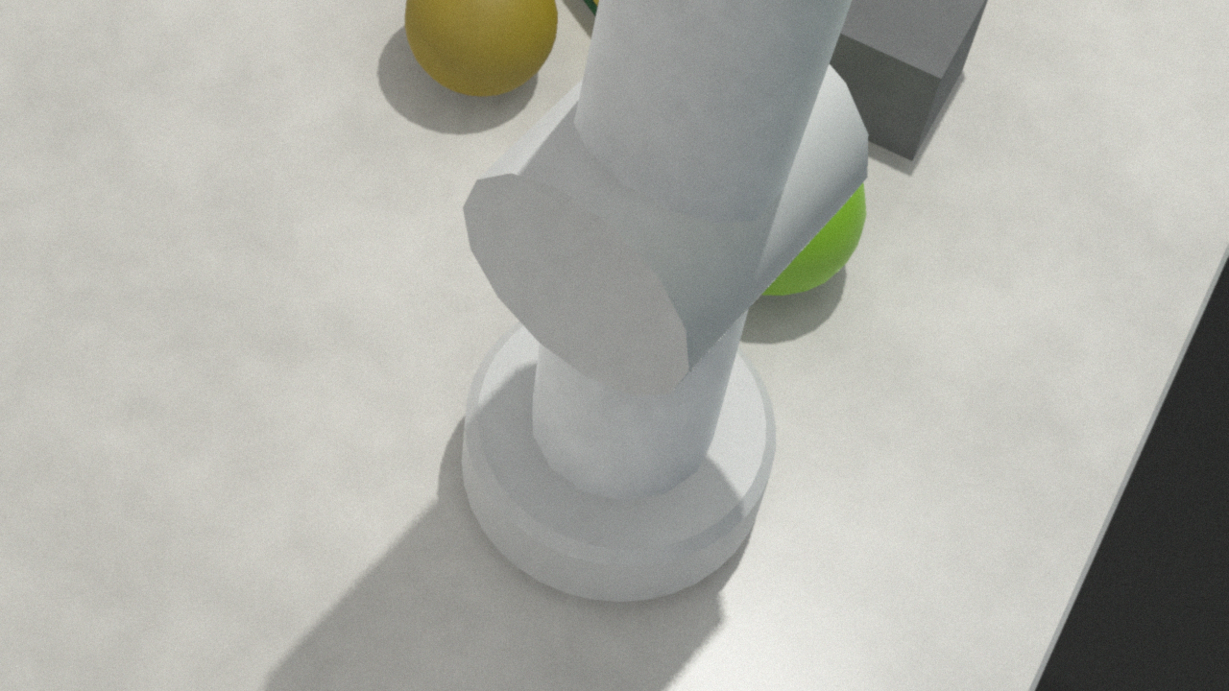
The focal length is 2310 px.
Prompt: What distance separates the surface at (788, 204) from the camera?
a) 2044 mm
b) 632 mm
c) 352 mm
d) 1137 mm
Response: b

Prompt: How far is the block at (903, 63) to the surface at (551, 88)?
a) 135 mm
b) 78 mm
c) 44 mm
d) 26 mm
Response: a

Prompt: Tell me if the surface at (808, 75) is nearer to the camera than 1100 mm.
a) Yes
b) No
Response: a

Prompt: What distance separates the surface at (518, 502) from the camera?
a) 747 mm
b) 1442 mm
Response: a

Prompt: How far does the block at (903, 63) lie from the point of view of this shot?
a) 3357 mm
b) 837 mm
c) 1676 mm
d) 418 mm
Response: b

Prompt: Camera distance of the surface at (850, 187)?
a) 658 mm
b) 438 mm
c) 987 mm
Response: a

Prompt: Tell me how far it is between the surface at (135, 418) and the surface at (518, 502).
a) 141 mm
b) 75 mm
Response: a

